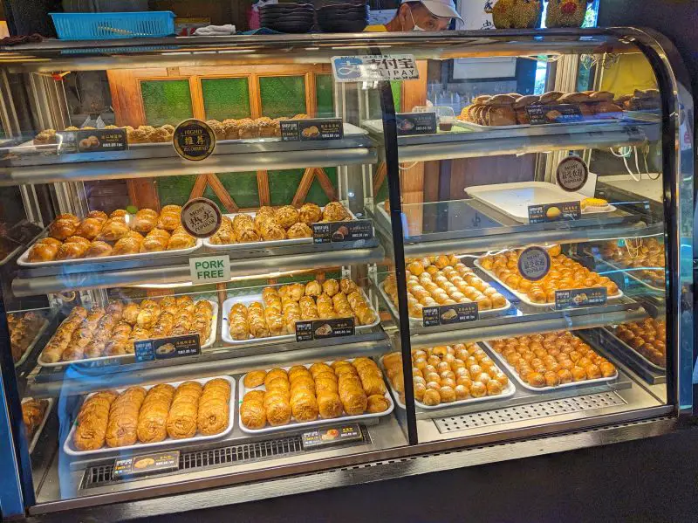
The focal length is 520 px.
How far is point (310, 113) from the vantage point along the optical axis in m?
2.60

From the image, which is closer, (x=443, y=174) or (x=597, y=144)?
(x=597, y=144)

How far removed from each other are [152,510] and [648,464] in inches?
95.3

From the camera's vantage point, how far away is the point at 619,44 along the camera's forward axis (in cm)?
250

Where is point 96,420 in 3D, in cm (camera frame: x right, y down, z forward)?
(-121, 76, 248)

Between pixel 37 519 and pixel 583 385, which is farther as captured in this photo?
pixel 583 385

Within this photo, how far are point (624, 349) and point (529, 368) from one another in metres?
0.61

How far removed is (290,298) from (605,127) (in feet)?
6.30

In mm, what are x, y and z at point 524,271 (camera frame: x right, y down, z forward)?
(998, 59, 2926)

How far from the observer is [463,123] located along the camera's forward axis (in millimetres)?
2789

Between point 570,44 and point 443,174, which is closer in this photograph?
point 570,44

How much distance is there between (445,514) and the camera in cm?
249

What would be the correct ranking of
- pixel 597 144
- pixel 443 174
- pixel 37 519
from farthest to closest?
1. pixel 443 174
2. pixel 597 144
3. pixel 37 519

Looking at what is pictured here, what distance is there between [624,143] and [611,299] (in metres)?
0.89

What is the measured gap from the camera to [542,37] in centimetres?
242

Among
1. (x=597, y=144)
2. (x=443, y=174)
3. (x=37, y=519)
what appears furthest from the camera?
(x=443, y=174)

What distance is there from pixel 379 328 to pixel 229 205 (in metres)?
1.10

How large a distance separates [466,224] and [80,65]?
2004mm

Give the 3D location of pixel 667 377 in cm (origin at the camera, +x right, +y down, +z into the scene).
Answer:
(167, 61, 271)

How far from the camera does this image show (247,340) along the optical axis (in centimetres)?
263

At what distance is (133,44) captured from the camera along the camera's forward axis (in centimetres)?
212

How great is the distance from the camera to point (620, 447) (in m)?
2.58

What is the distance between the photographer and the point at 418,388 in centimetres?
278
